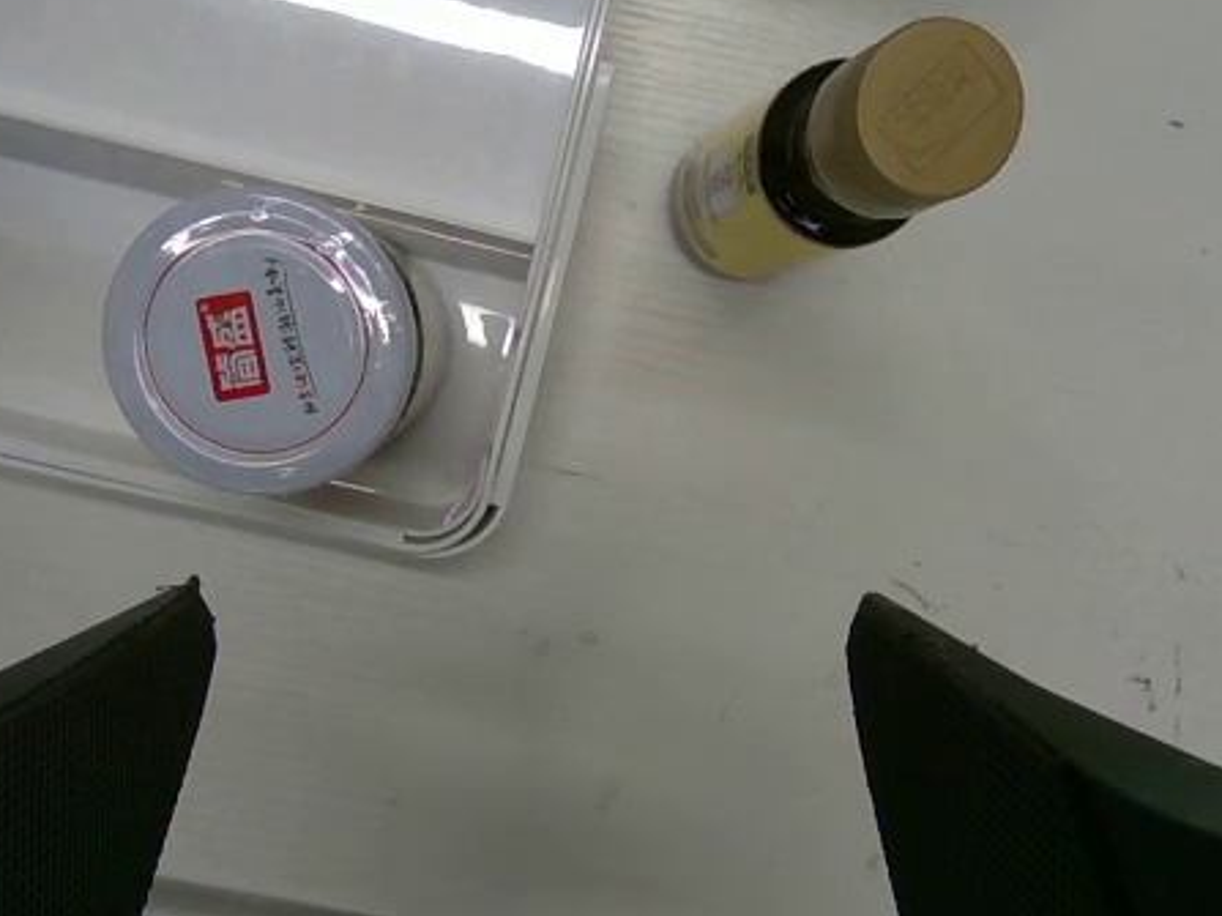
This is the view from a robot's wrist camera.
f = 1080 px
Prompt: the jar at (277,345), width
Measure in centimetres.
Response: approximately 6.2 centimeters

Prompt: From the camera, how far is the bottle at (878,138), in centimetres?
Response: approximately 16.6 centimeters

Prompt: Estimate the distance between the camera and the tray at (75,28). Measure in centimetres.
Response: approximately 29.0 centimeters

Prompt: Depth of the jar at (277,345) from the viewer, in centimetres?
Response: approximately 21.1 centimeters

